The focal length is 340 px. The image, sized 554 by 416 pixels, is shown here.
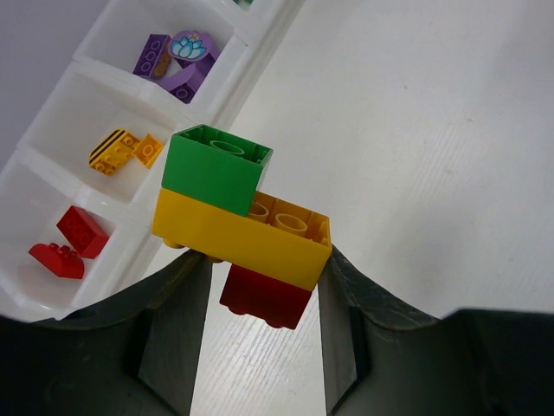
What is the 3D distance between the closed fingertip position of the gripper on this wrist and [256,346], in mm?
196

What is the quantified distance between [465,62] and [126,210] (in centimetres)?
36.0

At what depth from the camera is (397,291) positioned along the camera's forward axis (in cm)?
28.7

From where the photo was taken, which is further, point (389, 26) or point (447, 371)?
point (389, 26)

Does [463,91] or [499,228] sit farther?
[463,91]

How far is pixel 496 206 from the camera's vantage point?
0.915 feet

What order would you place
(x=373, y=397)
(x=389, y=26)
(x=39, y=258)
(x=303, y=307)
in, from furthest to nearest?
(x=39, y=258)
(x=389, y=26)
(x=303, y=307)
(x=373, y=397)

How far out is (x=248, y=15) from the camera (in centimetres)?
36.2

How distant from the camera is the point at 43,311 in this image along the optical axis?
32.4cm

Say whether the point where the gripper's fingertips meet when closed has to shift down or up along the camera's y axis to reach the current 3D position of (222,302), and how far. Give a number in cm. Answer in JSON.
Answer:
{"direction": "down", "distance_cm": 1.8}

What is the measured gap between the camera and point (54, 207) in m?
0.438

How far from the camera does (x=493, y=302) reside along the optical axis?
0.263 metres

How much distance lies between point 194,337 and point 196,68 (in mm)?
349

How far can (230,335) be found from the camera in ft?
1.063

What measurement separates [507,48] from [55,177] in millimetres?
458

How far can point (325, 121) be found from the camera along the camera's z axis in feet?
1.149

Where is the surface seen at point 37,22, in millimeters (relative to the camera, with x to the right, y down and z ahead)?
(-295, -238, 418)

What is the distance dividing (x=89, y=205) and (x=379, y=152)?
28.5 cm

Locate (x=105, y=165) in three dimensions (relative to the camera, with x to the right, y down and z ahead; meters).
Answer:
(-0.204, -0.057, 0.408)

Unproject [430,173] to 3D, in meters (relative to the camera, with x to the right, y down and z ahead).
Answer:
(0.141, -0.035, 0.303)

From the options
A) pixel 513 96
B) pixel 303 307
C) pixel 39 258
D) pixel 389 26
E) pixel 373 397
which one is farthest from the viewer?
pixel 39 258

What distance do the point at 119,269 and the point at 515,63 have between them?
428 mm

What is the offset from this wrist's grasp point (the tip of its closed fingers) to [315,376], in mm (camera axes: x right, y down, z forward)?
(42, 124, 141)

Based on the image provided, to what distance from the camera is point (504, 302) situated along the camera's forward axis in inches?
10.25

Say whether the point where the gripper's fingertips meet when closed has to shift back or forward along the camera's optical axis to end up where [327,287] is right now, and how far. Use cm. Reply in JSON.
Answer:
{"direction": "back", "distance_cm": 4.0}

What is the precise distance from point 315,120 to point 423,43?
0.429 ft

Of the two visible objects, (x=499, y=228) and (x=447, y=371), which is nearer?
(x=447, y=371)
